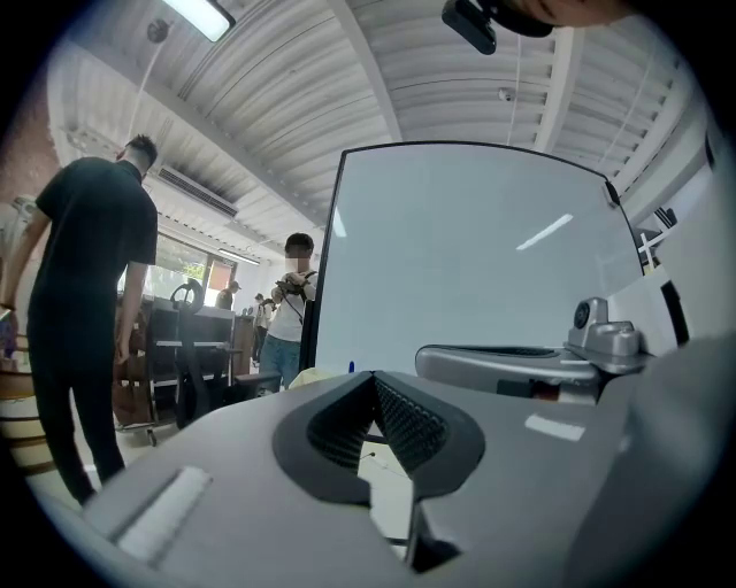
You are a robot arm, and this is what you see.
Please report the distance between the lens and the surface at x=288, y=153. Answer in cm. Maybe 158.7 centimetres.
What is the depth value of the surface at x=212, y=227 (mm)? Close to 2902 millimetres.
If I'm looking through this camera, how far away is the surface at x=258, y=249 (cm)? I'd estimate 377.7 centimetres.
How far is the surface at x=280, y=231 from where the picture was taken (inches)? 132.1 inches or so.
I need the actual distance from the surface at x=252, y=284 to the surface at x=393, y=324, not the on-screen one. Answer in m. Straight line: 4.471 metres.
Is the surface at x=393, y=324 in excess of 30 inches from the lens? nope
